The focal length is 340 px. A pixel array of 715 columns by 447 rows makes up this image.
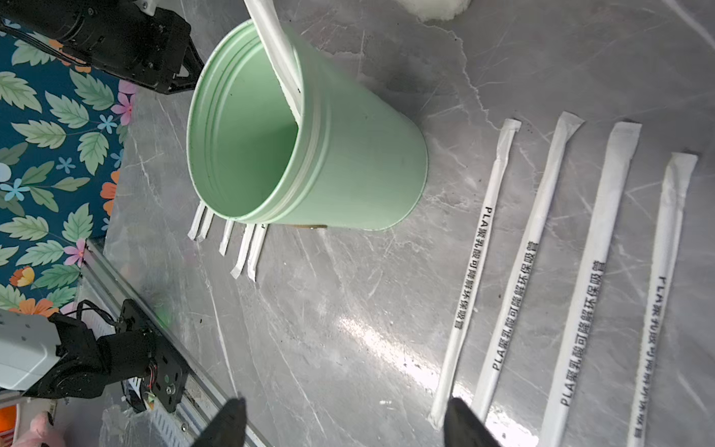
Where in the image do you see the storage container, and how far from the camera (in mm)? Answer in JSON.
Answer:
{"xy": [320, 158], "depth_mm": 178}

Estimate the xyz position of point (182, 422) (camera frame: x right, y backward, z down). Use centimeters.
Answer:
(-24.2, -45.4, 25.6)

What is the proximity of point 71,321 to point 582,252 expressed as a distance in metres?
0.571

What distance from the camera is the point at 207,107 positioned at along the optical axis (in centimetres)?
21.9

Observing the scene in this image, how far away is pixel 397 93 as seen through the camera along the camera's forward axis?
313 mm

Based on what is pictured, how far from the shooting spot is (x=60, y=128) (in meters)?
0.581

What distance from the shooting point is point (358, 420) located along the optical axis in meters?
0.315

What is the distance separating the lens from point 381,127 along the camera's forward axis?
0.752ft

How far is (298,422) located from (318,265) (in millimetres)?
154

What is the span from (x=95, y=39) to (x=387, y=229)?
0.923ft

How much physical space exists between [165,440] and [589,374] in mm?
529

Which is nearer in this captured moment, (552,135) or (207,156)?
(207,156)

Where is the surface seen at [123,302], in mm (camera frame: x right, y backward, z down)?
(-398, -550, 126)

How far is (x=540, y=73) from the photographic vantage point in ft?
0.835

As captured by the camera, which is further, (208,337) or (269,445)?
(208,337)

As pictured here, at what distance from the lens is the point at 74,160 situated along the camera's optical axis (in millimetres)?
613

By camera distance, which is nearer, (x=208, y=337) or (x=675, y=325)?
(x=675, y=325)

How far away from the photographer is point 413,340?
0.292 metres
